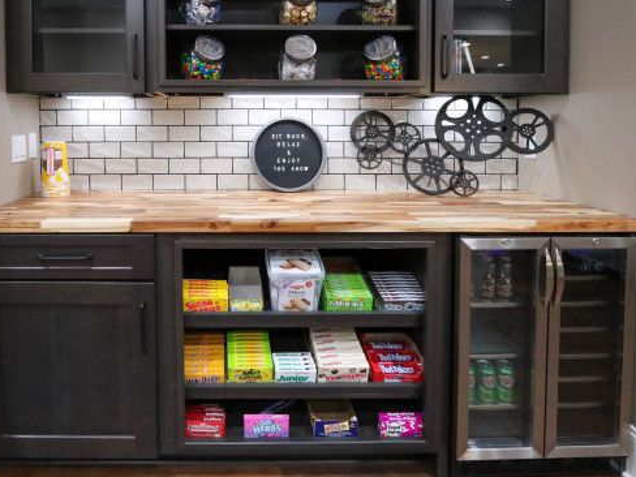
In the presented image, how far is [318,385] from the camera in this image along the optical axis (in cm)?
301

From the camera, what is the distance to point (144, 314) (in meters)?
2.92

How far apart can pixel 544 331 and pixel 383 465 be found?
0.74 metres

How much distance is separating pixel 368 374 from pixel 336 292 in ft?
0.97

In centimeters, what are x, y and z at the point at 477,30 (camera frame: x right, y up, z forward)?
(62, 80, 347)

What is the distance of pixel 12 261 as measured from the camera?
2.90 metres

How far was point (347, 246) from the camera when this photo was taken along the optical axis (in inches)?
115

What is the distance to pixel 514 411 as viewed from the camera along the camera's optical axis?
304 cm

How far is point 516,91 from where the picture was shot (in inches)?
137

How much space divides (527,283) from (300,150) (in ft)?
4.11

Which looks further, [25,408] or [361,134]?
[361,134]

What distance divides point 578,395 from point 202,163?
182 centimetres

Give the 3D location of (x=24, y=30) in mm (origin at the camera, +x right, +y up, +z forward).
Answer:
(-1102, 780, 3386)

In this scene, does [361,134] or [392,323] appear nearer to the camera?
[392,323]

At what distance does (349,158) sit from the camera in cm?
389

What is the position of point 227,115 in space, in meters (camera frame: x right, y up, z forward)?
(-0.39, 0.52, 3.84)

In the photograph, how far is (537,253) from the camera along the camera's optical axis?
293 cm

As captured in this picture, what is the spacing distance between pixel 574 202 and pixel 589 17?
68cm

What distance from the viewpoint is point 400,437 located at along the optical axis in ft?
9.98

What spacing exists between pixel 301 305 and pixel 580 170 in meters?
1.20
